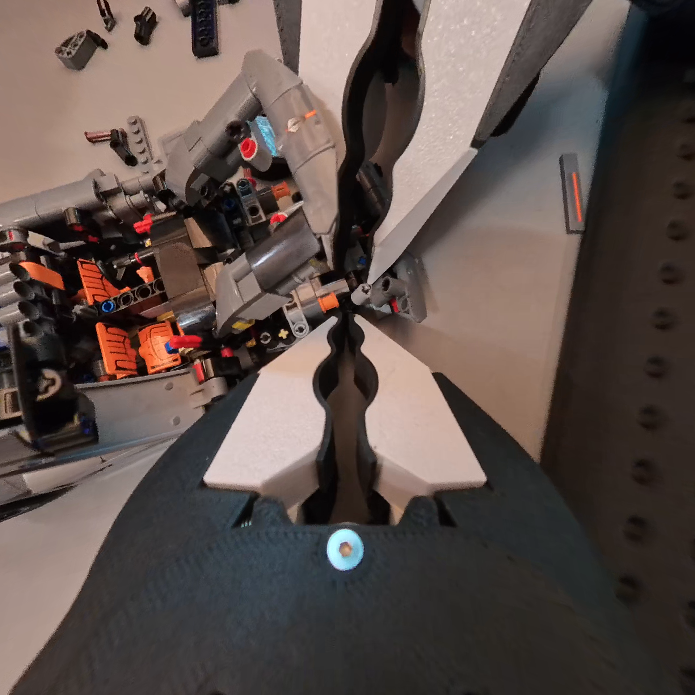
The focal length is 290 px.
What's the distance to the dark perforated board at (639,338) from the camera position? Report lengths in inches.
5.0 inches.
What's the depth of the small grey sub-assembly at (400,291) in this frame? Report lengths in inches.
5.0 inches.
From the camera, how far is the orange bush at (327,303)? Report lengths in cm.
12.7 centimetres.
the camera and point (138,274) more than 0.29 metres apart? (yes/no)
No.
